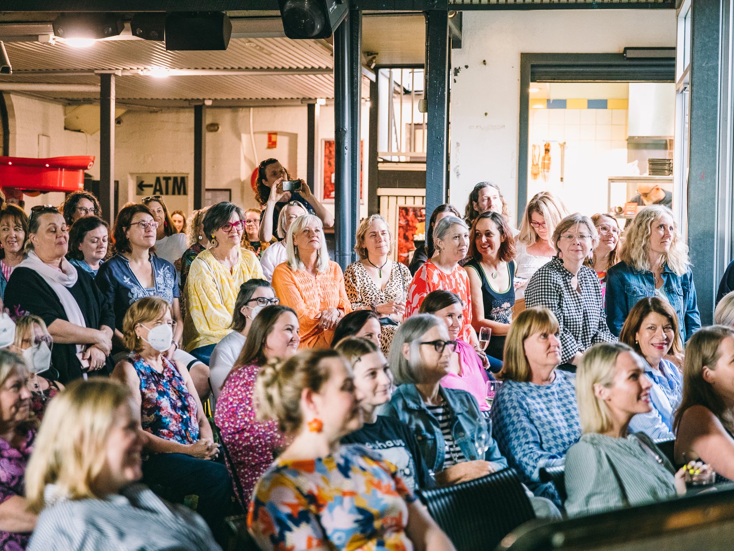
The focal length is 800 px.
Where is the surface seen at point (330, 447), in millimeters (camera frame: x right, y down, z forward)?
(-93, 444, 2056)

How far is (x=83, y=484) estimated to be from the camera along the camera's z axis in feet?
6.02

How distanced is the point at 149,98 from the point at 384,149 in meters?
6.78

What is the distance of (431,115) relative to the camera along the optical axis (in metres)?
6.12

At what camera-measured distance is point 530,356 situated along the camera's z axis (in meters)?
3.26

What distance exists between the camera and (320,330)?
446cm

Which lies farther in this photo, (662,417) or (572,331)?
(572,331)

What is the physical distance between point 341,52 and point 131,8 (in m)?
1.79

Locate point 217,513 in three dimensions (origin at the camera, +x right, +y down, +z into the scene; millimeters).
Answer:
(-587, 933, 3135)

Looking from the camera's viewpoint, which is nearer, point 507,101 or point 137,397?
point 137,397

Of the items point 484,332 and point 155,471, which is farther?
point 484,332

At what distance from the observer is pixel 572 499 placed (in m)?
2.58

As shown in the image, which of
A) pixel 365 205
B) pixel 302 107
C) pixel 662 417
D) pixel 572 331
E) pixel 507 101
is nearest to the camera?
pixel 662 417

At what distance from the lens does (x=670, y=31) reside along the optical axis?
288 inches

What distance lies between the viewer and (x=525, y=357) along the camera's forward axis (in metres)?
3.27

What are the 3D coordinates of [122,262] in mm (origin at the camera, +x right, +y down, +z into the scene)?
(-1375, -72, 4478)

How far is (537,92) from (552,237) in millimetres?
5472

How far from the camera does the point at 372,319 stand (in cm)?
356

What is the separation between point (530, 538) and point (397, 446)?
1604 millimetres

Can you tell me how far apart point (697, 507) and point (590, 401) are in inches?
61.9

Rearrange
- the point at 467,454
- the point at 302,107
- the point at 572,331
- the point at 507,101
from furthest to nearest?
the point at 302,107 > the point at 507,101 > the point at 572,331 > the point at 467,454

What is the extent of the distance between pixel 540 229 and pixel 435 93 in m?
1.49

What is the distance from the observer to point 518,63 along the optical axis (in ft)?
24.2
